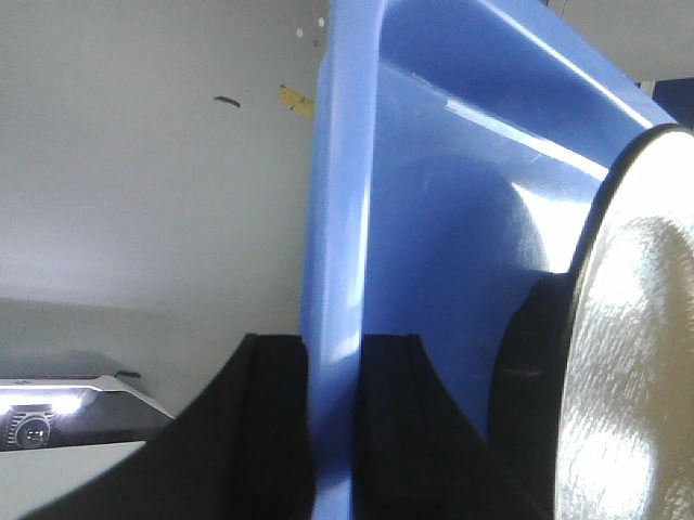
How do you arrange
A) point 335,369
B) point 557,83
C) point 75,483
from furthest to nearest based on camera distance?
point 75,483, point 557,83, point 335,369

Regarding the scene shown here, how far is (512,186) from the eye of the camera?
24.5 centimetres

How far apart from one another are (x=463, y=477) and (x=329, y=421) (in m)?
0.033

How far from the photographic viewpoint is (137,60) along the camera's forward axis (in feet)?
3.498

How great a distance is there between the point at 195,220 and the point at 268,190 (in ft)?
0.652

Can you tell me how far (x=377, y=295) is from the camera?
0.695 feet

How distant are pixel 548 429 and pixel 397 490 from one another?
0.105 metres

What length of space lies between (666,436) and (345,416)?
0.248 metres

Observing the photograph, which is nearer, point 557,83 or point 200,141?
point 557,83

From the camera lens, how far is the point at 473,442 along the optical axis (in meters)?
0.078

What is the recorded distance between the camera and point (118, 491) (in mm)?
63

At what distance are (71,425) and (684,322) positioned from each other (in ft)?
3.194

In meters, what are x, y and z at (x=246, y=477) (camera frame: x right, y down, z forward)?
(-0.011, 0.031, 0.070)

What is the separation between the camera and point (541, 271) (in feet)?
0.888

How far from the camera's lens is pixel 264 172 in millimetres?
1275

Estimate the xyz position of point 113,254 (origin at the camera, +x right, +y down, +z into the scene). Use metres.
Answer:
(-0.441, 0.036, 1.073)

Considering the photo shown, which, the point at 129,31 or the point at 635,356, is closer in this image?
the point at 635,356

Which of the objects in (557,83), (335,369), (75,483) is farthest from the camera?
(75,483)

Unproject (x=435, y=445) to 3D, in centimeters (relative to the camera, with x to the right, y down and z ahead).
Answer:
(1.4, 3.0, 7.7)

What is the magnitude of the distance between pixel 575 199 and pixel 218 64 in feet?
3.338

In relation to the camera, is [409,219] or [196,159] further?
[196,159]

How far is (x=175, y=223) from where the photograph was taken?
1144mm

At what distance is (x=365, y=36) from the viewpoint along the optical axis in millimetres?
124
